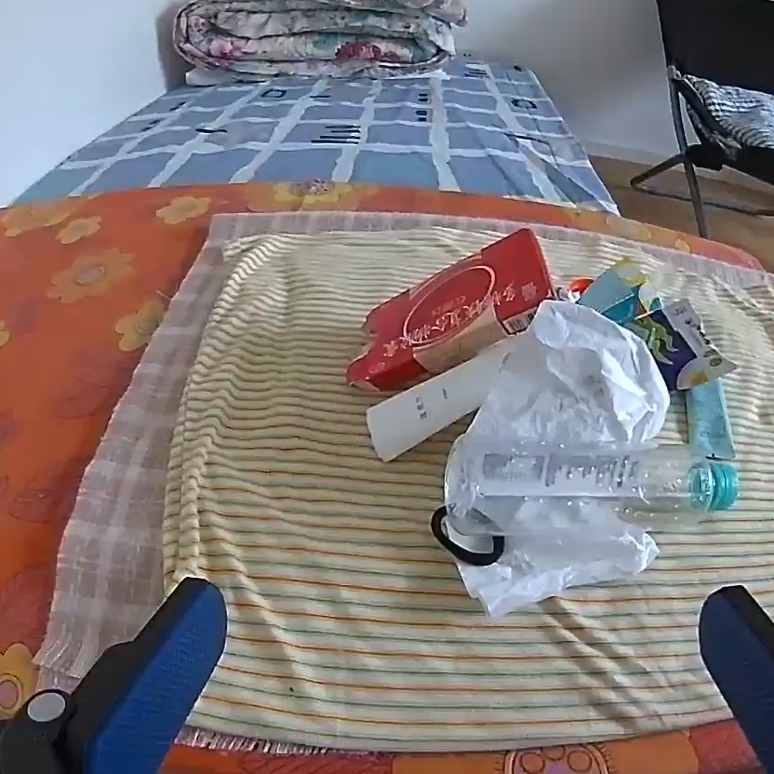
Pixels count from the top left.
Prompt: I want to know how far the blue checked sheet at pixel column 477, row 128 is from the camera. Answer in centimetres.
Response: 95.8 cm.

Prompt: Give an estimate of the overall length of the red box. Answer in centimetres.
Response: 15.2 cm.

